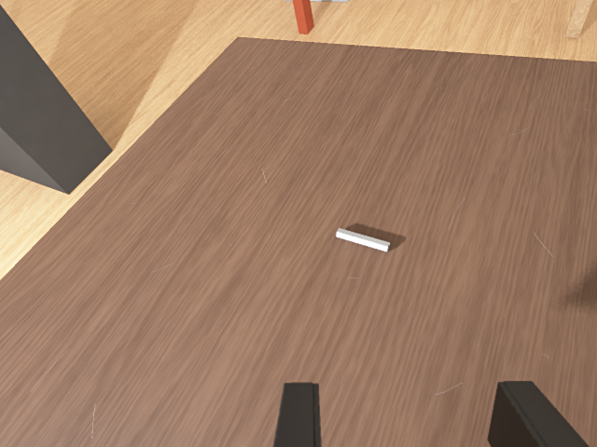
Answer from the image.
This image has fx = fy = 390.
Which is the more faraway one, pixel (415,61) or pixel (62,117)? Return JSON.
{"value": "pixel (62,117)"}
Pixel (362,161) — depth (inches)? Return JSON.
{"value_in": 10.0}
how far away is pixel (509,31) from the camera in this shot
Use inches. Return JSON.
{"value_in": 58.4}
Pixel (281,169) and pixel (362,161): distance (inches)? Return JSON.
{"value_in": 2.2}
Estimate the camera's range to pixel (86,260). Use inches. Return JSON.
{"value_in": 9.9}
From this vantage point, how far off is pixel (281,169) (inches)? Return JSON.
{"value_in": 10.5}
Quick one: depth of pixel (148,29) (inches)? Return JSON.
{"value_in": 85.4}
